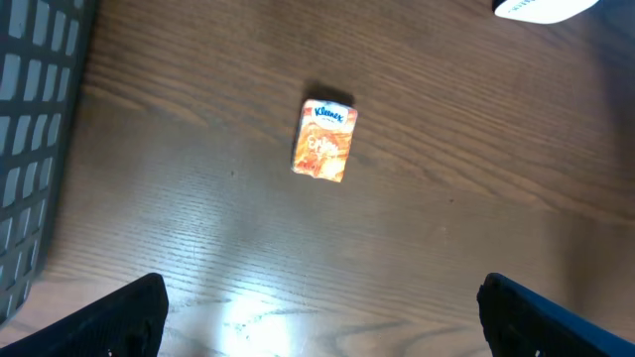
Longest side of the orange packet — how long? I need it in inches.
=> 2.9
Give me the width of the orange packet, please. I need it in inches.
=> 2.0
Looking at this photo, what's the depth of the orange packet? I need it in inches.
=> 12.2
